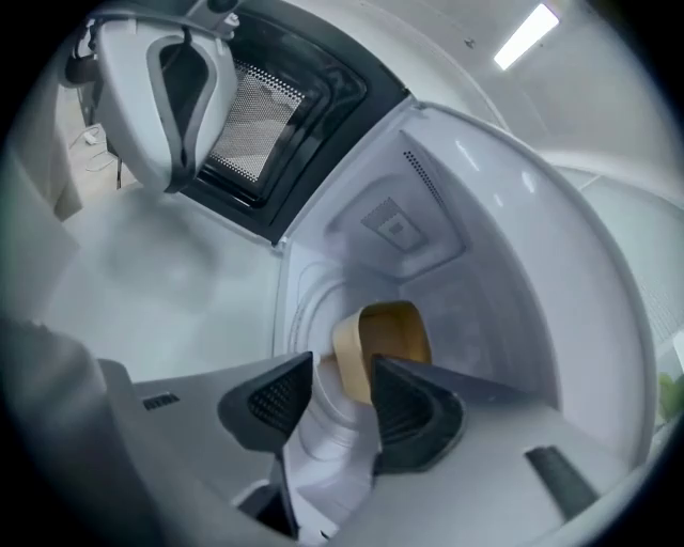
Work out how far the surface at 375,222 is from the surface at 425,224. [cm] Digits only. 8.5
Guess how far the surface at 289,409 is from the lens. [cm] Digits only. 6.8
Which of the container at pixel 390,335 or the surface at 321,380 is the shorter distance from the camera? surface at 321,380
